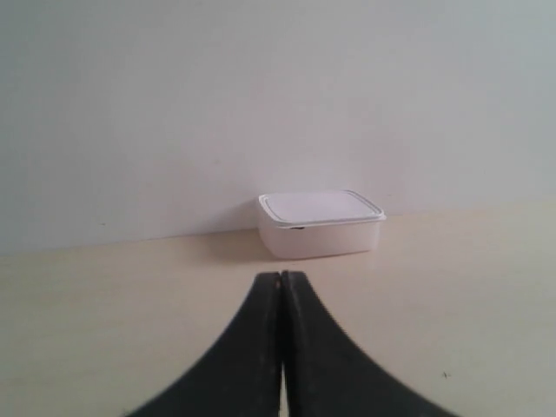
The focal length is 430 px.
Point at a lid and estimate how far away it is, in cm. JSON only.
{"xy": [325, 208], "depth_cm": 66.7}
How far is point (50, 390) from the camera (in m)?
0.384
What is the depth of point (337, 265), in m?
0.622
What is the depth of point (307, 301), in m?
0.096
